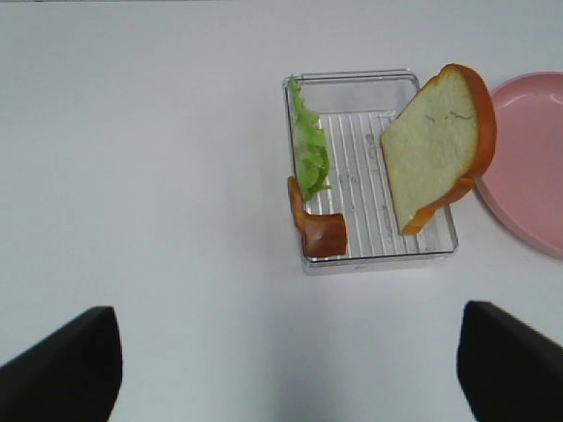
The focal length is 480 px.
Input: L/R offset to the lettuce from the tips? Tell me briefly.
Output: Best guess: 0.9 inches right.
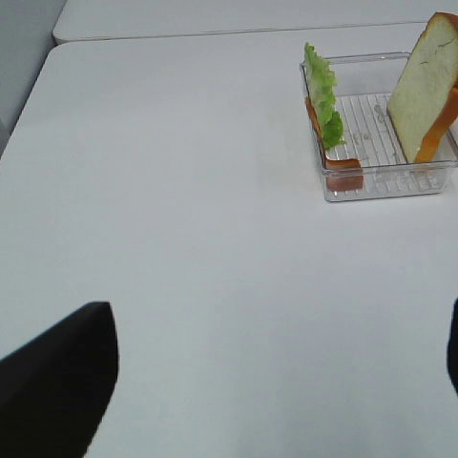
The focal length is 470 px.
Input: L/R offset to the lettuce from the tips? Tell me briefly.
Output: Best guess: 1.9 inches right.
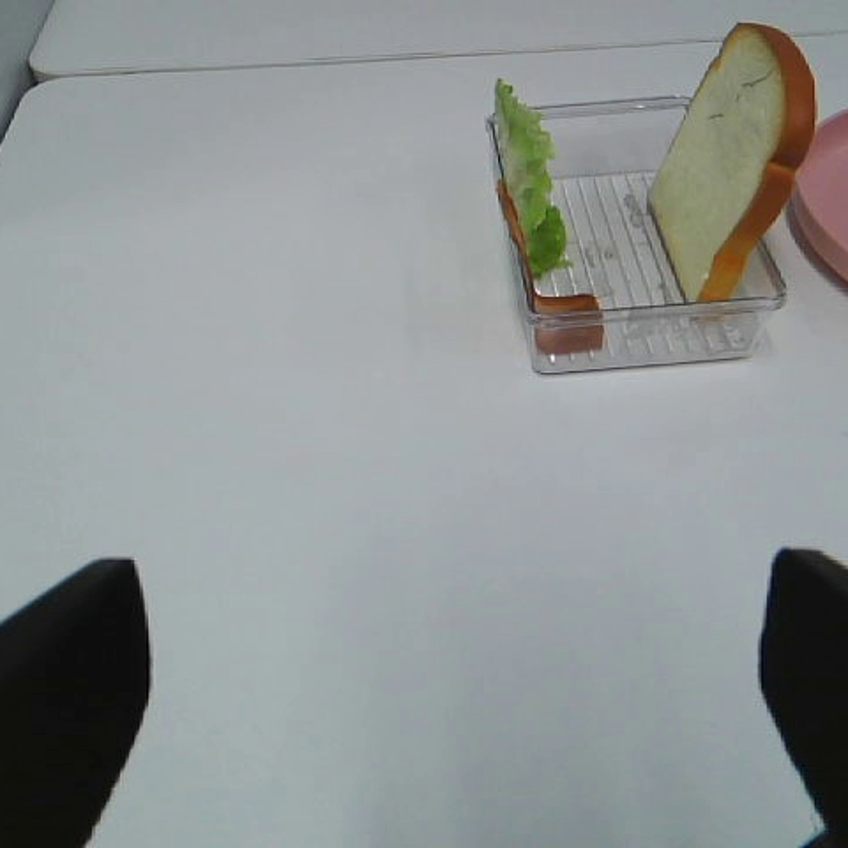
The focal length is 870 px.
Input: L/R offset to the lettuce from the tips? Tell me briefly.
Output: Best guess: 1.9 inches right.
